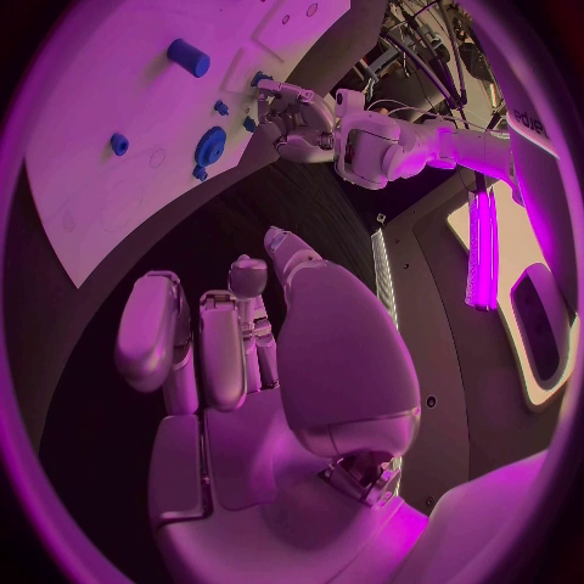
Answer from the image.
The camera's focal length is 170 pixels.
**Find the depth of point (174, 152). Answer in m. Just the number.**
0.157

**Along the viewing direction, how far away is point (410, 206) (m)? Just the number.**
2.247

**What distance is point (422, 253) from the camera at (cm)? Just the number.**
163.0

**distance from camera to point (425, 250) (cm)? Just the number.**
162.3

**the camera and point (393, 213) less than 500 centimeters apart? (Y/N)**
Y

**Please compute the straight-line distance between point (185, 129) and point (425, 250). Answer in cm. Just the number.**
240.2

